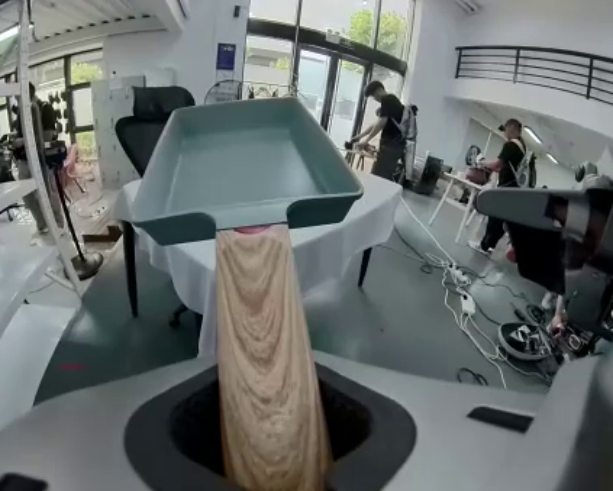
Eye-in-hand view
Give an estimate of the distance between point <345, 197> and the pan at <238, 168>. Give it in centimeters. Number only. 10.5
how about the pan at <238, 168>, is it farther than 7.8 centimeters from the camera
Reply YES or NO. YES
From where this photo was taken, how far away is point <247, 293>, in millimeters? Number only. 93
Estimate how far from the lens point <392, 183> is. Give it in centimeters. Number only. 113.1
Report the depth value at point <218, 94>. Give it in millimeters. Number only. 2877
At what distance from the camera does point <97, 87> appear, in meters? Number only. 1.874
